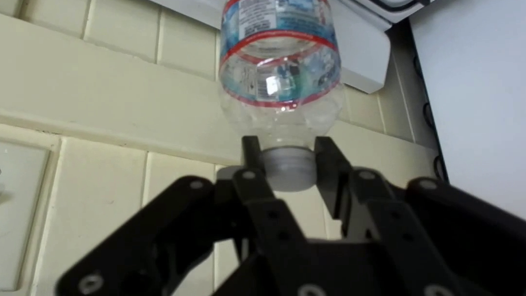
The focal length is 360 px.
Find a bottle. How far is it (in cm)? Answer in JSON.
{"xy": [281, 88], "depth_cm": 17.8}
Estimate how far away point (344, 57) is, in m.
0.550
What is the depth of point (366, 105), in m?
0.612
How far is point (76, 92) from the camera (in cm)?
34.2
